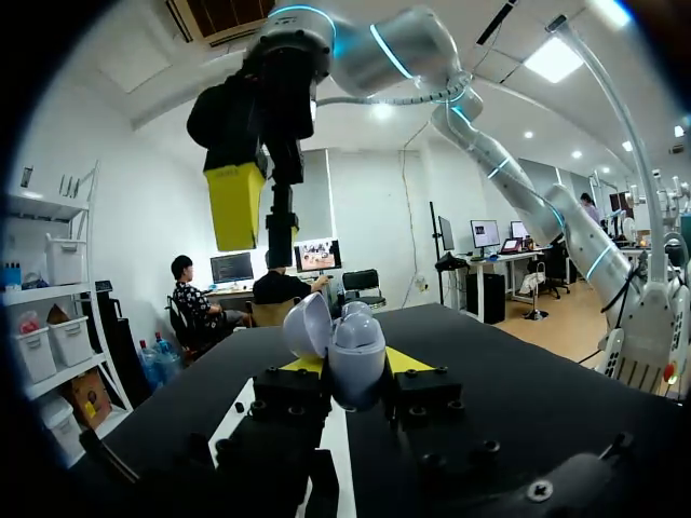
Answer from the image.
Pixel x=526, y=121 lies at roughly 1.93 m from the camera.
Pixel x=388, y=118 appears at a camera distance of 2.23 m.
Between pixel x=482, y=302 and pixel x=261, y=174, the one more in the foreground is pixel x=261, y=174.
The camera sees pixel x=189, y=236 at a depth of 2.34 m.
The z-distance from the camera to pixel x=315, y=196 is 2.88 m.
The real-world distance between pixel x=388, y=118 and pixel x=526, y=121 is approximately 1.93 m.
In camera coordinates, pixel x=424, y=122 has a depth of 2.31 m.
